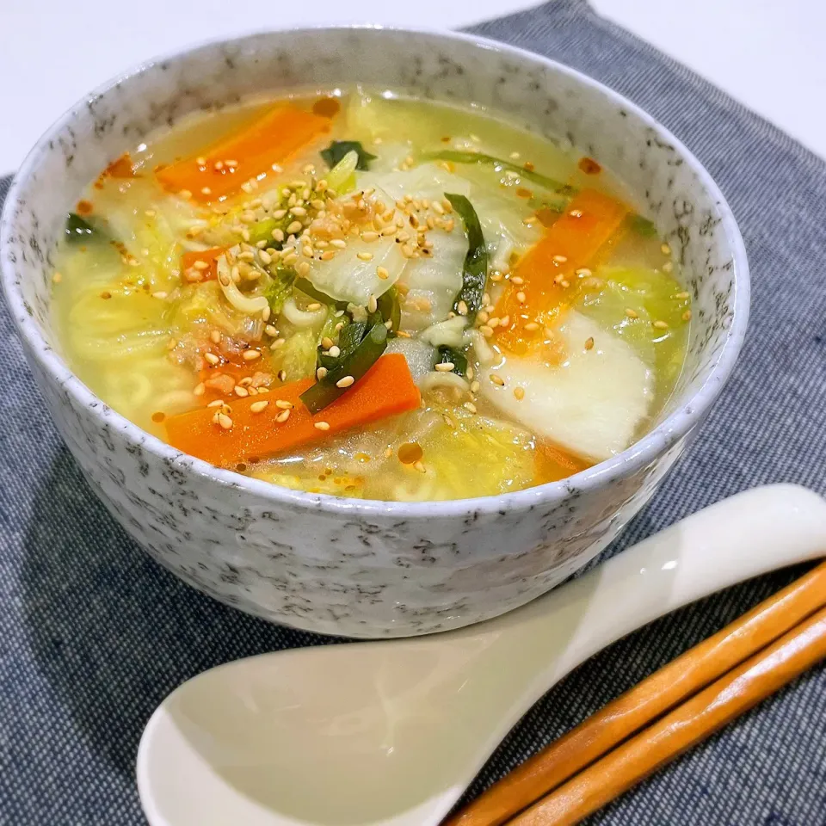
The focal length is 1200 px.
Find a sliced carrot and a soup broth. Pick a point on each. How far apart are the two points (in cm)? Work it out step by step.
Sliced carrot: pixel (298, 423), depth: about 23.5 cm
Soup broth: pixel (371, 298), depth: about 25.0 cm
Difference in the image plane: about 2.9 cm
Depth difference = 25.0 - 23.5 = 1.5 cm
Total distance = sqrt(difference in the image plane^2 + depth difference^2) = sqrt(2.9^2 + 1.5^2) = 3.3 cm
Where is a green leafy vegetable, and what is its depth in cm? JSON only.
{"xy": [501, 166], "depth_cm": 29.3}
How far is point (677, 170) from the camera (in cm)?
25.8
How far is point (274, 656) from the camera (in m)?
0.247
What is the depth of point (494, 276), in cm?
26.6
